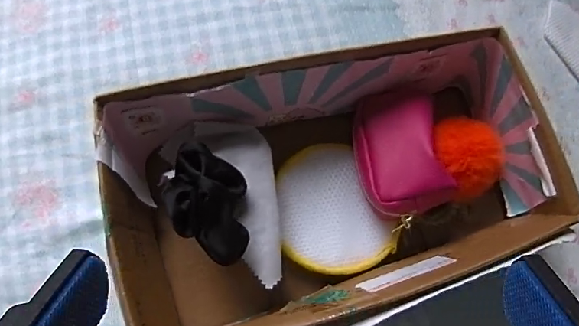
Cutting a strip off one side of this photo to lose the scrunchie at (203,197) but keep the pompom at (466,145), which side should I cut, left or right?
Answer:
left
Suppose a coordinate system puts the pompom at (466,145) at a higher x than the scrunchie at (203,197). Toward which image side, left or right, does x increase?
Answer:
right
